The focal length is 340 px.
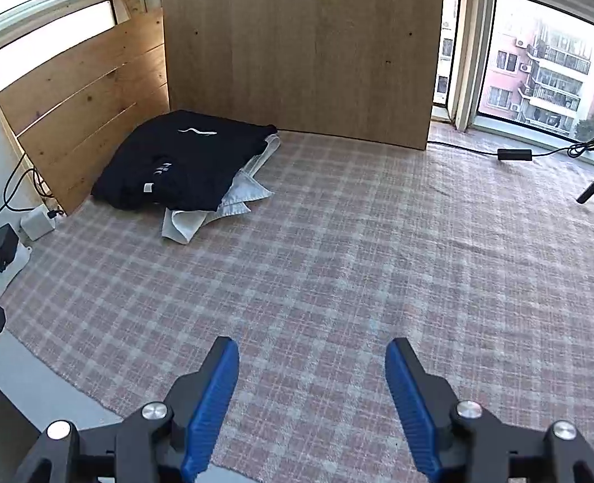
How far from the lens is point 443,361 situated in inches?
11.95

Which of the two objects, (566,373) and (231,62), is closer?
(566,373)

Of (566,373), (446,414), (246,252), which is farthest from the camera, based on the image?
(246,252)

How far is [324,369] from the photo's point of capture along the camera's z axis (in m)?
0.313

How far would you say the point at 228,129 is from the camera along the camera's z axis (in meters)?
0.556

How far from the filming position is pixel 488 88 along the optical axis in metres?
0.553

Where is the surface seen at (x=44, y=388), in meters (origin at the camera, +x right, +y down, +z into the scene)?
(-0.307, 0.171, 0.303)

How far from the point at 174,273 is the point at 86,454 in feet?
1.196

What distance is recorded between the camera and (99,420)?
282 mm

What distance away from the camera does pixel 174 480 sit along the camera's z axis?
0.061 m

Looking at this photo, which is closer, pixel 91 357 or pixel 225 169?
pixel 91 357

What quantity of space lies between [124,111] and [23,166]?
8.96 inches

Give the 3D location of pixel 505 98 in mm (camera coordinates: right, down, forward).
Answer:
(411, -292, 551)

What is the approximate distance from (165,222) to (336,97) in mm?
338

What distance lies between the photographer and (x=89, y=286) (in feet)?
1.335

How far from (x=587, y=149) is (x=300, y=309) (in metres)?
0.660

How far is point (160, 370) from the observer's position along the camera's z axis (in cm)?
32.2

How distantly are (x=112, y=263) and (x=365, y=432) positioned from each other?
38.6cm

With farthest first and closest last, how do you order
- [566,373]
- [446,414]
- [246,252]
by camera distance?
[246,252] → [566,373] → [446,414]

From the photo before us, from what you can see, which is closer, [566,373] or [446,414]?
[446,414]

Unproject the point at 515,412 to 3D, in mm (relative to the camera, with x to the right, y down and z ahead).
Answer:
(211, 164, 254)

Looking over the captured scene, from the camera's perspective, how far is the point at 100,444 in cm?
6.4

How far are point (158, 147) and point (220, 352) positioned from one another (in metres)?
0.483
